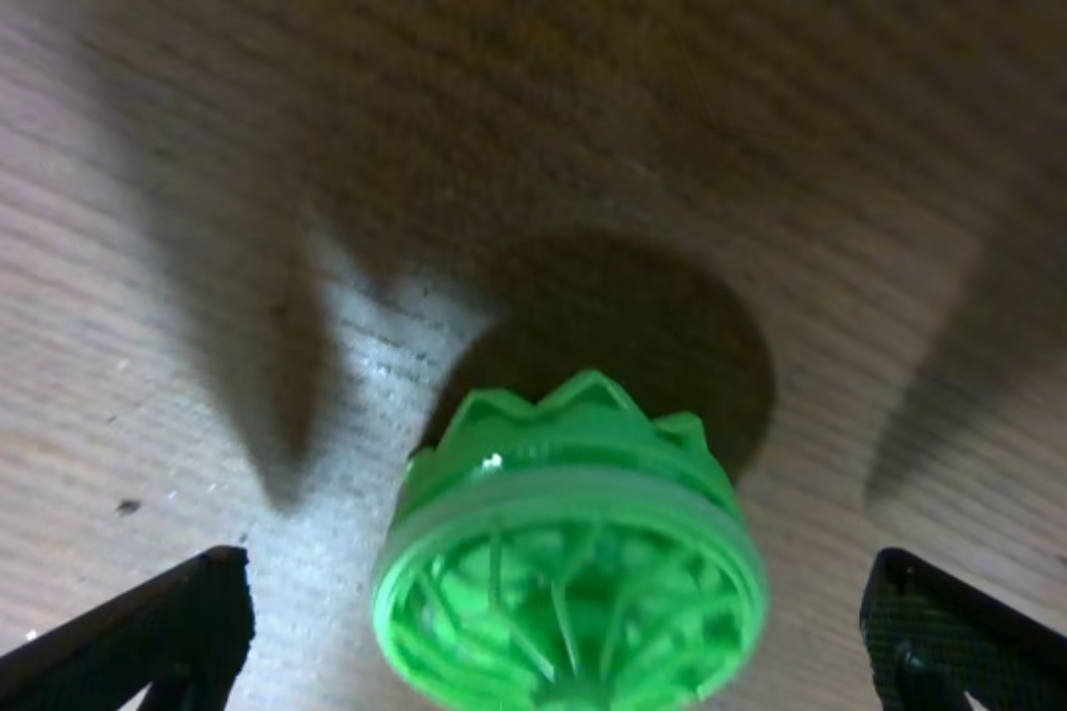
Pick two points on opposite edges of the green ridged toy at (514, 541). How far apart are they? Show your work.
Real size ≈ 4.4 cm
Edges: (386, 541), (749, 541)
Size in the image = 749 - 386 = 363 px
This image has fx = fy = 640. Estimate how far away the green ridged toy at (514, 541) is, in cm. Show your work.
Depth = focal length * real size / size in the image = 640 * 4.4 / 363 = 7.8 cm
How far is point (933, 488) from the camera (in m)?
0.10
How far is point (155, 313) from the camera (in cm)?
8.5
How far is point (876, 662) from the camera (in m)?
0.10
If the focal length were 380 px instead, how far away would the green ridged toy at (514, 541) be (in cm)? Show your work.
Depth = focal length * real size / size in the image = 380 * 4.4 / 363 = 4.6 cm
